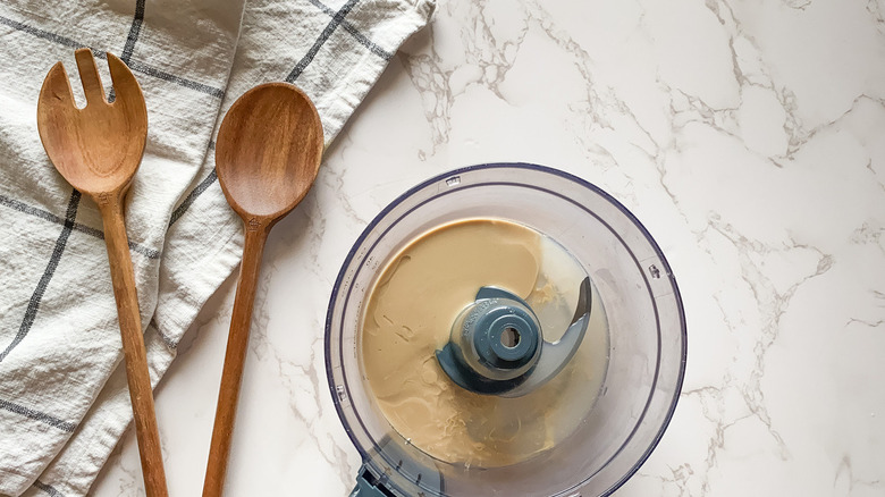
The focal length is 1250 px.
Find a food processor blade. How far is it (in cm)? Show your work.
Position in the image: (508, 344)
Edges: (437, 360), (587, 325)
Apparent span = √((587 - 437)² + (360 - 325)²) = 154 px
True span ≈ 8.7 cm
Distance from the camera = focal length × true span / apparent span = 1250 × 8.7 / 154 = 70.6 cm
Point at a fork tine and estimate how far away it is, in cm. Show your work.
Position in the image: (90, 76)
Edges: (81, 49), (97, 101)
Apparent span = √((97 - 81)² + (101 - 49)²) = 54 px
True span ≈ 3.4 cm
Distance from the camera = focal length × true span / apparent span = 1250 × 3.4 / 54 = 78.7 cm
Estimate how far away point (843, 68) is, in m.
0.831
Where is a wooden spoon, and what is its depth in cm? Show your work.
Position in the image: (261, 199)
Edges: (210, 495), (281, 83)
Apparent span = √((281 - 210)² + (495 - 83)²) = 418 px
True span ≈ 26.3 cm
Distance from the camera = focal length × true span / apparent span = 1250 × 26.3 / 418 = 78.6 cm
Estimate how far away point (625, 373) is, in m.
0.757
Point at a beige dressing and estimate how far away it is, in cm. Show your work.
Position in the image: (427, 328)
Edges: (452, 224), (499, 464)
Apparent span = √((499 - 452)² + (464 - 224)²) = 245 px
True span ≈ 14.5 cm
Distance from the camera = focal length × true span / apparent span = 1250 × 14.5 / 245 = 74.0 cm
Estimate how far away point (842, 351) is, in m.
0.824
